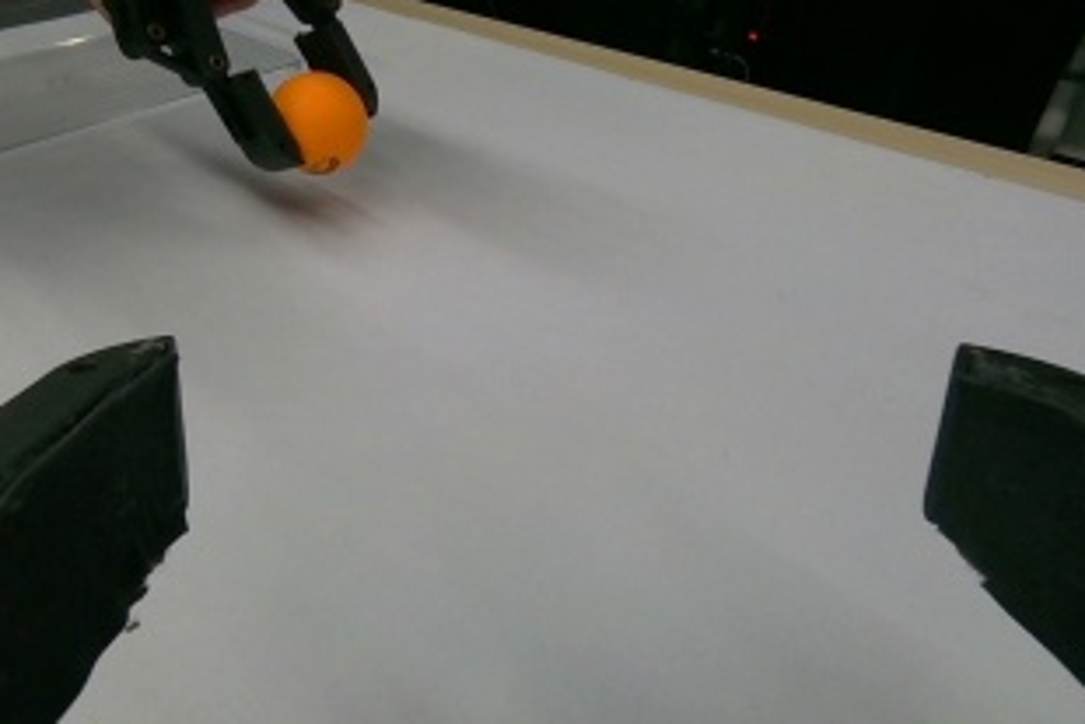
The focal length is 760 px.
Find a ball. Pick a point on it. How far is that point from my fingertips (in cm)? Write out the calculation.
Where the fingertips would meet: at (538, 348), depth ≈ 11.2 cm
Ball: at (320, 120), depth ≈ 28.9 cm
Ahead = object depth − fingertip depth = 28.9 − 11.2 = 17.7 cm
Right of the fingertips ≈ -6.9 cm
Down from the fingertips ≈ -7.6 cm
Total distance = √(ahead² + right² + down²) = √(17.7² + (-6.9)² + (-7.6)²) = 20.5 cm
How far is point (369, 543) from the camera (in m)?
0.193
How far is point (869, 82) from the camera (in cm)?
134.7
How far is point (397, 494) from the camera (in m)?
0.207
